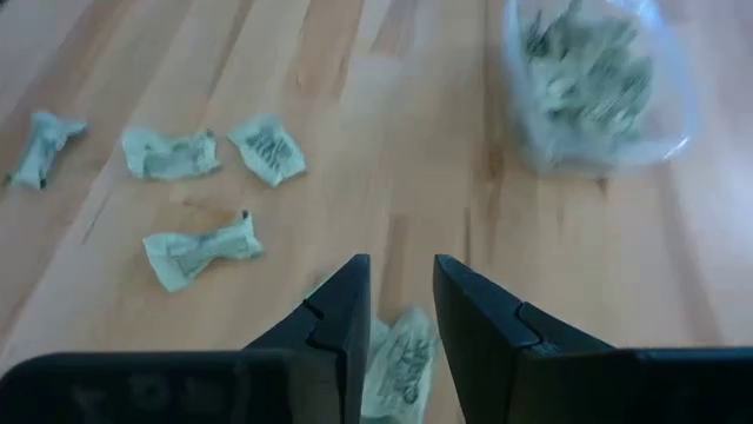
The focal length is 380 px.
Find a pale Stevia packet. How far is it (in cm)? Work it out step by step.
Location: (271, 151)
Edge pixels: (245, 164), (290, 136)
Apparent size = √((290 − 245)² + (164 − 136)²) = 53 px
Real size ≈ 3.2 cm
Distance from the camera = focal length × real size ÷ apparent size = 380 × 3.2 ÷ 53 = 22.9 cm
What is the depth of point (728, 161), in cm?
24.5
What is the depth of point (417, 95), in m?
0.262
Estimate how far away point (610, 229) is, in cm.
22.1
